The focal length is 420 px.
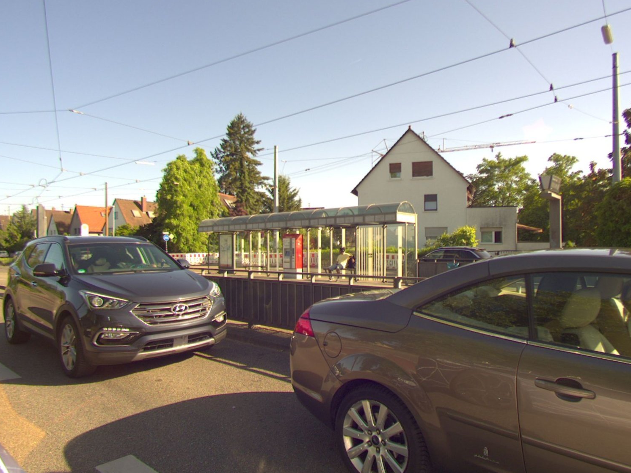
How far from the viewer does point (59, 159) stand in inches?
707

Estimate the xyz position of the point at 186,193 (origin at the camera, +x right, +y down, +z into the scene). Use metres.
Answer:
(-13.75, -4.45, 45.47)

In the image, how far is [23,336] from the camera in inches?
262

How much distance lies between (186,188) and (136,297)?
43.2 metres

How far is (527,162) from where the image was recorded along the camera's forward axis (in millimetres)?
51980

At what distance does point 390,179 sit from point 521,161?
24812 millimetres

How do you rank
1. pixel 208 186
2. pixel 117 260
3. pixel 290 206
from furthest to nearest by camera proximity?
pixel 290 206
pixel 208 186
pixel 117 260

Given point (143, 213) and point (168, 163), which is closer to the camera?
point (168, 163)

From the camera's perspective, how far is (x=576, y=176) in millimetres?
40121

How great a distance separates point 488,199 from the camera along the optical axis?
179 ft

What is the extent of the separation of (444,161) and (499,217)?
6301 mm

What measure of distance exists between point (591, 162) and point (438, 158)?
12.6 m

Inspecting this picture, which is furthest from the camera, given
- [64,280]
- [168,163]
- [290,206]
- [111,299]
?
[290,206]

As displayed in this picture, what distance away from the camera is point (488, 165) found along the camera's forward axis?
5604 centimetres

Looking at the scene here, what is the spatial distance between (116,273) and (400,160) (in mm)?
33019

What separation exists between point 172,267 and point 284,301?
5.81ft

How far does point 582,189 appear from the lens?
39397mm

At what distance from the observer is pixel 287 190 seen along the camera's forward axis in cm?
6443

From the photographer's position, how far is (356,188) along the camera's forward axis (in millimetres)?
37391

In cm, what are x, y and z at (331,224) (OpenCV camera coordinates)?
(62, -44, 1659)

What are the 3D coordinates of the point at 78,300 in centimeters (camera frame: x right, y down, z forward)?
(-263, 69, 477)

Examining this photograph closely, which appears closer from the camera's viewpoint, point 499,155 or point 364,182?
point 364,182

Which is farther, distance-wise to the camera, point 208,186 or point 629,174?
point 208,186
